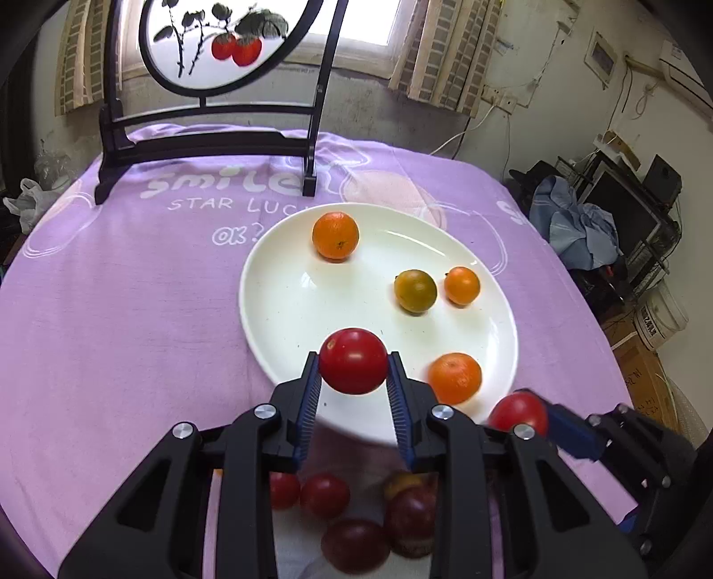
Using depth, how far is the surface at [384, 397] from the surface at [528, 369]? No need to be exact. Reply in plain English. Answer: The real-world distance between the surface at [384, 397] and the surface at [528, 369] is approximately 170 mm.
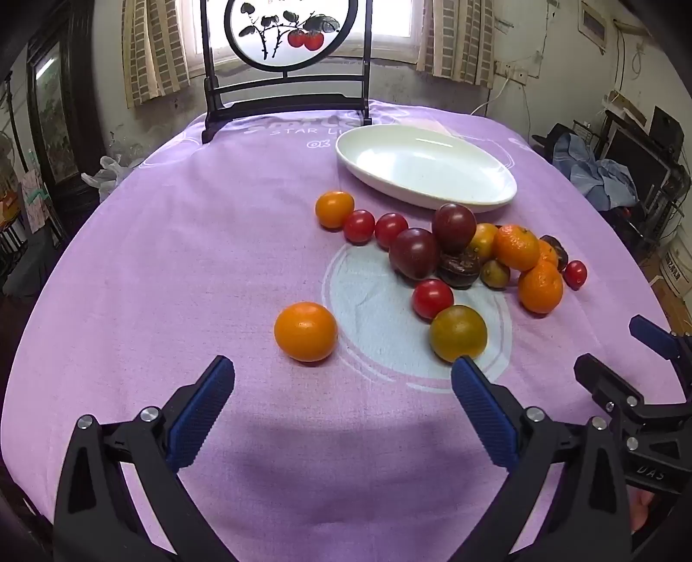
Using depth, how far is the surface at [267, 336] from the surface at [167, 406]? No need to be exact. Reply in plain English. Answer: The real-world distance between the surface at [267, 336] and the surface at [167, 406] is approximately 111 mm.
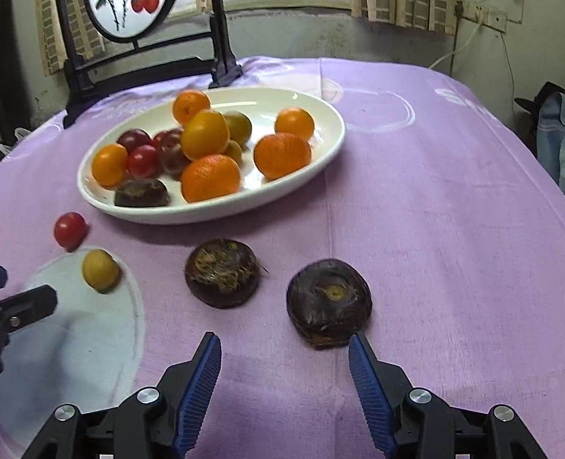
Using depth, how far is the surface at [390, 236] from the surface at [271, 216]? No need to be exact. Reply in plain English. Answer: The real-world distance between the surface at [390, 236] and the surface at [271, 216] is approximately 84 mm.
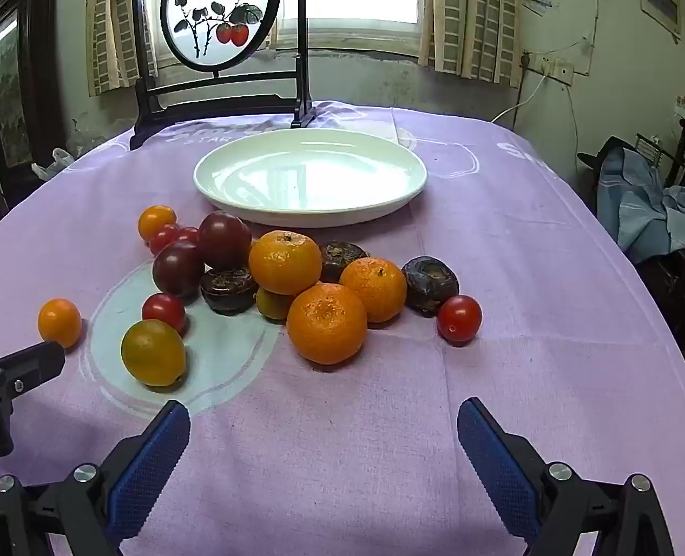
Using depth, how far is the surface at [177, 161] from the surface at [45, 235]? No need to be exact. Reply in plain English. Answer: The real-world distance between the surface at [177, 161] and the surface at [45, 235] is approximately 226 mm.
